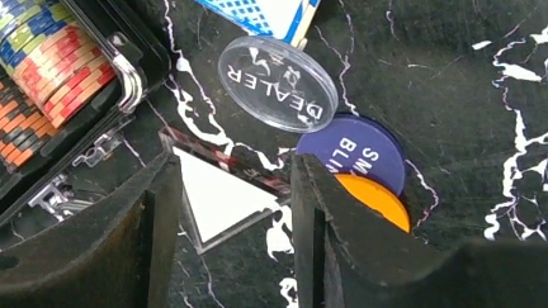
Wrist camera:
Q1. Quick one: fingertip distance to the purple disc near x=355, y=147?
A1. 90 millimeters

